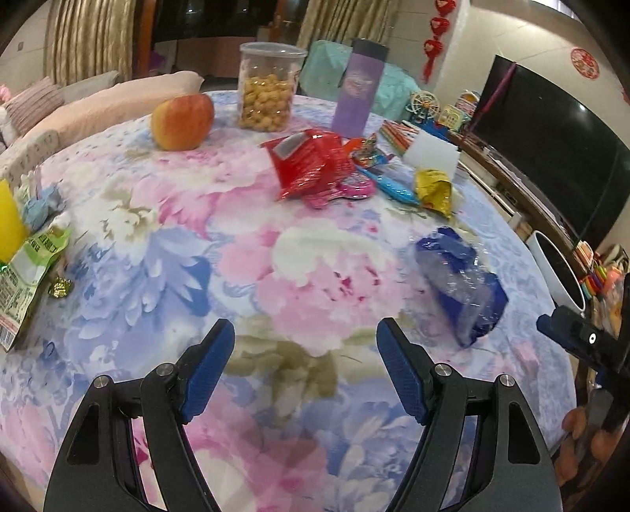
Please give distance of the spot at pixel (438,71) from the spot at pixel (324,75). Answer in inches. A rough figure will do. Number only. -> 40
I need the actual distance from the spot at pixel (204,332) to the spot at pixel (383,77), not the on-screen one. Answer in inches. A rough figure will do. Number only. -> 88
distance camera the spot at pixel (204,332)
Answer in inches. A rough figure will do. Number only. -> 5
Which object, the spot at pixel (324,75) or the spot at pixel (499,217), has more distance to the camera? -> spot at pixel (324,75)
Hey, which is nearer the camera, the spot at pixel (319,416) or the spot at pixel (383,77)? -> spot at pixel (319,416)
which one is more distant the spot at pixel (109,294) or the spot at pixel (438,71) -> spot at pixel (438,71)
